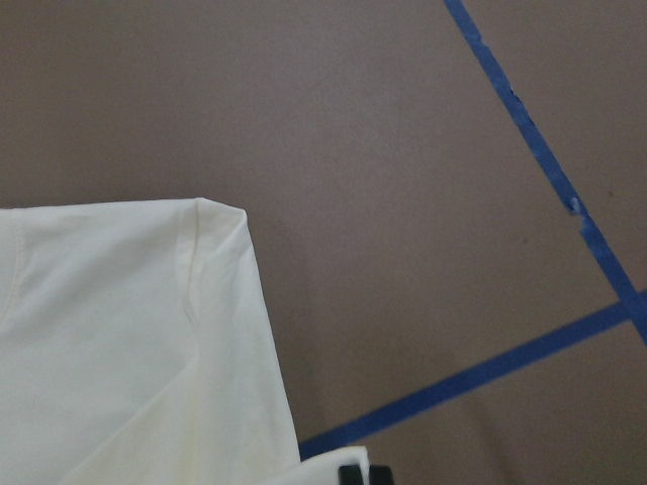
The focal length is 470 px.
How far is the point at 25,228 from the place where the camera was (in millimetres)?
247

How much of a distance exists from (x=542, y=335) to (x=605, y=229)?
0.061 metres

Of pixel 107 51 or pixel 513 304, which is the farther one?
pixel 107 51

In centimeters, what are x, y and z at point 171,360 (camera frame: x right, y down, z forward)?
(-7.4, 5.7, 22.5)

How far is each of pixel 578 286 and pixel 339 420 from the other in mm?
129

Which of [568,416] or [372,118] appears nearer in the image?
[568,416]

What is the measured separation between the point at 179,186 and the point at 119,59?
0.092 metres

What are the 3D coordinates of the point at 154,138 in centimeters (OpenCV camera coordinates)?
(-9.4, -5.7, 25.9)

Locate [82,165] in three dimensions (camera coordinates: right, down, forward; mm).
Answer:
(-134, -42, 258)

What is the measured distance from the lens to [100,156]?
258 millimetres

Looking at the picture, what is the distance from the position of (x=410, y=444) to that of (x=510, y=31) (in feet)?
0.726

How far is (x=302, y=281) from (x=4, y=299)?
0.154 metres

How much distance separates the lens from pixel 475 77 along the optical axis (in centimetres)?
25.2

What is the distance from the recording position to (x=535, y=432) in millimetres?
206

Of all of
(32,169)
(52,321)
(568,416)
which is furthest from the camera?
(32,169)

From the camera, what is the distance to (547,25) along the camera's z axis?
25.6cm

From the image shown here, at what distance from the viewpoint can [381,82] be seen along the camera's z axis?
0.841 feet

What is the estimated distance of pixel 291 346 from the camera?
8.80 inches

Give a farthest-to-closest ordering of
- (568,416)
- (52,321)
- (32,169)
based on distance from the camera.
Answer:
(32,169) > (52,321) > (568,416)

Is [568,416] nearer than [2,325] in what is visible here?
Yes

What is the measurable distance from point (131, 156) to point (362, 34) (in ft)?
0.478

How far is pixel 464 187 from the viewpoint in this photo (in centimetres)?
23.7

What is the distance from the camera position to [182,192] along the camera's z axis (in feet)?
0.814
